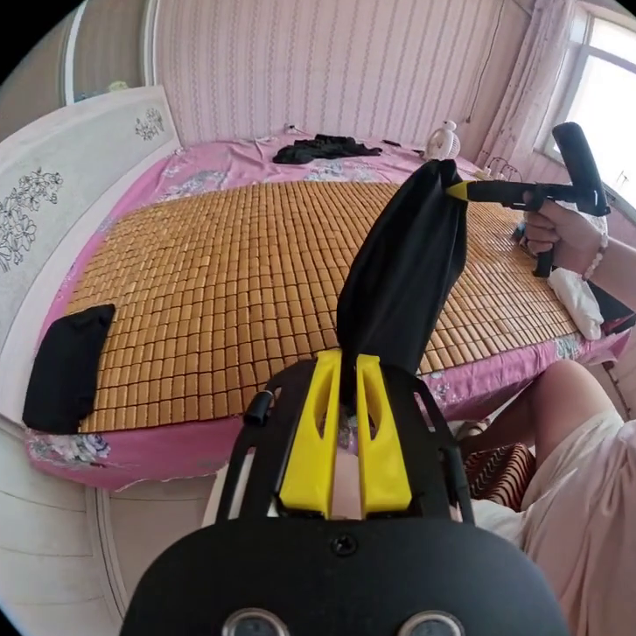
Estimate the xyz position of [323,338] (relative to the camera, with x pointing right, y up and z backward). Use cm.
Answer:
(0.9, -3.6, -44.9)

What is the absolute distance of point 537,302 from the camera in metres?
0.557

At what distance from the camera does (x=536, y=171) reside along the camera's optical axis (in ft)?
4.560

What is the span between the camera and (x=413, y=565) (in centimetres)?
3.2

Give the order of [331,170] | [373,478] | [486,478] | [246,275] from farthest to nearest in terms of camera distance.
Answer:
1. [331,170]
2. [246,275]
3. [486,478]
4. [373,478]

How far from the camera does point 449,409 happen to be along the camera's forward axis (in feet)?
1.396

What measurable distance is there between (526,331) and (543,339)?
0.065 meters

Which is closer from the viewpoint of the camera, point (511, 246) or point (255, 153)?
point (511, 246)

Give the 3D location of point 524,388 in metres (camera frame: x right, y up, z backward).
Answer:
(0.556, -0.179, -0.492)

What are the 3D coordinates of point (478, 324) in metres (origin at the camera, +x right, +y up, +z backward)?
(0.364, -0.005, -0.485)

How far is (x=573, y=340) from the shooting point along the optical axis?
1.567 feet

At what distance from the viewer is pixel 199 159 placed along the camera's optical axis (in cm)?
123.4

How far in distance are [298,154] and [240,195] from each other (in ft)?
1.616

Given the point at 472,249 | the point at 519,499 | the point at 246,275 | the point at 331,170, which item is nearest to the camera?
the point at 519,499

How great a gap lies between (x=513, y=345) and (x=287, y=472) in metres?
0.599

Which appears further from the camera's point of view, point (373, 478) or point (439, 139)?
point (439, 139)

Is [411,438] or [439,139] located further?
[439,139]

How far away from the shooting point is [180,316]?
0.483 metres

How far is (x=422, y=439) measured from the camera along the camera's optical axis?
0.069 metres

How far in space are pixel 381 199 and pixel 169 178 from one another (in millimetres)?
1075

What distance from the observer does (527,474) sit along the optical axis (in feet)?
0.912

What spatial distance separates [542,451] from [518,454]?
67mm

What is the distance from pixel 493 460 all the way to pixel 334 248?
2.052 ft
